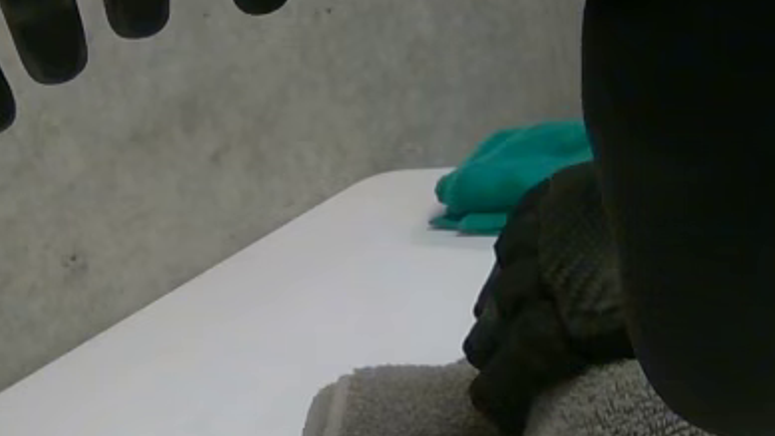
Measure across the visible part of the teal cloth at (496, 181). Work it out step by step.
True size ≈ 15.5 cm
Endpoints: (440, 228), (571, 121)
Apparent size = sqrt((571 - 440)^2 + (228 - 121)^2) = 169 px
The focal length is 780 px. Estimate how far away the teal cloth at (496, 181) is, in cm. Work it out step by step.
Distance from the camera = focal length * true size / apparent size = 780 * 15.5 / 169 = 71.5 cm
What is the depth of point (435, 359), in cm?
51.1
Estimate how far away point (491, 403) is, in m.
0.287
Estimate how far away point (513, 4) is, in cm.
121.8
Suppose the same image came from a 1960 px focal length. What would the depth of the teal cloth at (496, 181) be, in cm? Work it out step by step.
Distance from the camera = focal length * true size / apparent size = 1960 * 15.5 / 169 = 179.8 cm
